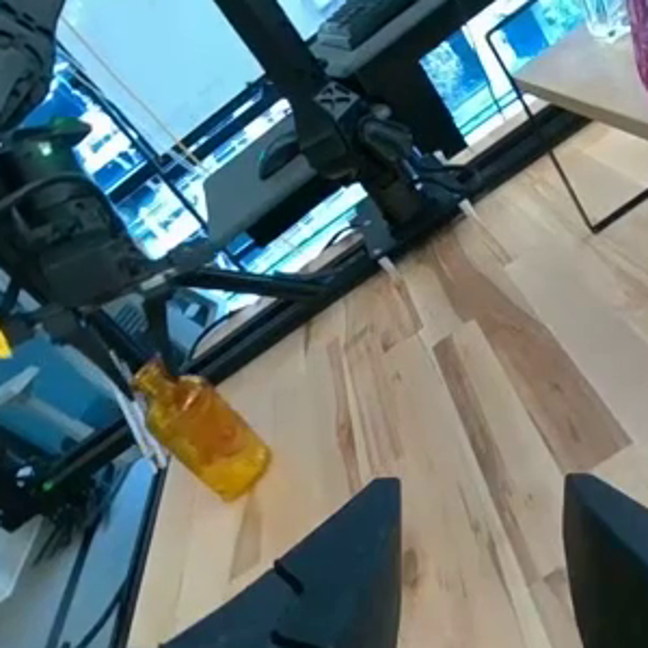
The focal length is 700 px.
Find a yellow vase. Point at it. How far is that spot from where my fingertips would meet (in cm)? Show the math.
Where the fingertips would meet: at (487, 505), depth ≈ 10.9 cm
Yellow vase: at (199, 428), depth ≈ 59.1 cm
Forward = object depth - fingertip depth = 59.1 - 10.9 = 48.2 cm
Right of the fingertips ≈ -19.6 cm
Down from the fingertips ≈ 1.8 cm
Straight-line distance = sqrt(forward^2 + right^2 + down^2) = sqrt(48.2^2 + (-19.6)^2 + 1.8^2) = 52.1 cm
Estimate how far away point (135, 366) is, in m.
0.797
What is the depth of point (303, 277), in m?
0.815
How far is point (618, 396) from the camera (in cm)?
42.7
